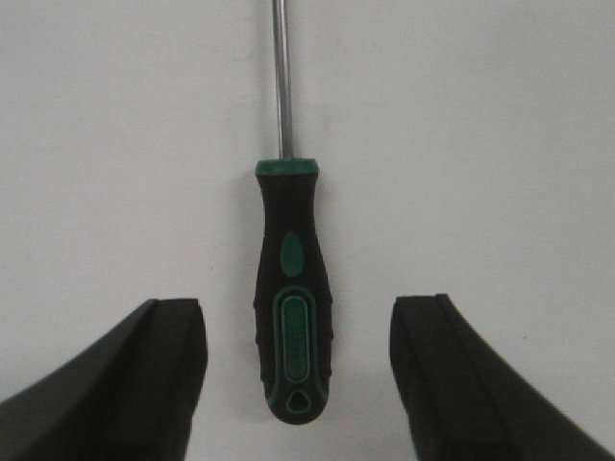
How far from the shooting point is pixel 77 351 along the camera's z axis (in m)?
0.216

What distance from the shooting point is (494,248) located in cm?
21.4

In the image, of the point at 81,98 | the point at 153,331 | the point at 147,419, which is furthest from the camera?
the point at 81,98

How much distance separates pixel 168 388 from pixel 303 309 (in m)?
0.104

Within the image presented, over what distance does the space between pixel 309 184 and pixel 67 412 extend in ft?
0.417

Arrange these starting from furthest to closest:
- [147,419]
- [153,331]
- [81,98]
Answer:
[81,98], [153,331], [147,419]

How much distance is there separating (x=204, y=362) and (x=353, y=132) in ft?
0.401

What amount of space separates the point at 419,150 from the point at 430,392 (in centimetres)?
14.2

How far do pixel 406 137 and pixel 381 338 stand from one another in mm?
92

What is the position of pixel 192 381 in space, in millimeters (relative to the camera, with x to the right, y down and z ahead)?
(-22, 36, 100)

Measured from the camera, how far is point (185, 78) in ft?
0.653

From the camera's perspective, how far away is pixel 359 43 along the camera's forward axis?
198mm

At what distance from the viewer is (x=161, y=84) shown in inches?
7.85

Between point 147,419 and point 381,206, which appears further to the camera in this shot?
point 381,206

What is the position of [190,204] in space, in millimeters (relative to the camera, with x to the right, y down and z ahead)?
(-46, -2, 207)

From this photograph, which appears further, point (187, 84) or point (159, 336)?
point (187, 84)

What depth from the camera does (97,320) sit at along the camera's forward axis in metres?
0.214

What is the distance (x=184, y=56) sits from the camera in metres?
0.198

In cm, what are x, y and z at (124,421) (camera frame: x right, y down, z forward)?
(-2.6, 3.3, 7.4)

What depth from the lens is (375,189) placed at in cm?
20.8

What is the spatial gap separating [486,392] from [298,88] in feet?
0.496

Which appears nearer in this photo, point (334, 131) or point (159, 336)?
point (159, 336)

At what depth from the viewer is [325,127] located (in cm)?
20.3
